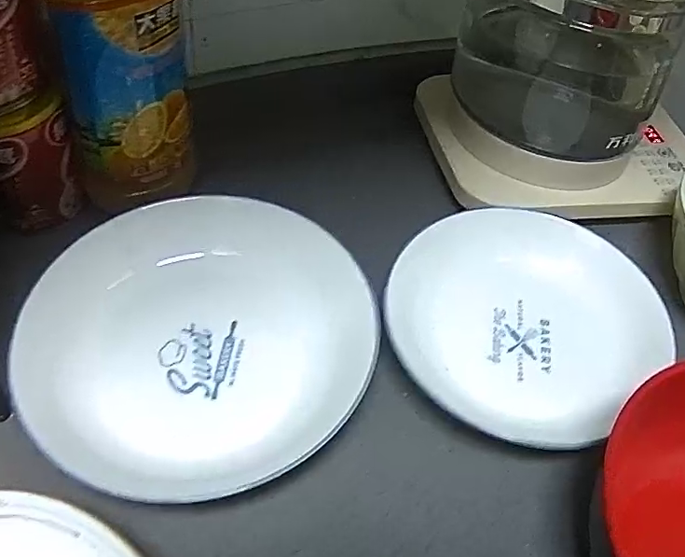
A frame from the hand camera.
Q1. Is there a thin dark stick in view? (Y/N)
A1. N

Q2. From this vantage point, how far off is the point at (568,213)? (in millimeters) No need to be exact.
A2. 467 mm

Q3. what depth is the bakery plate at (528,327) at
(in millimeters) No need to be exact.
A3. 413 mm

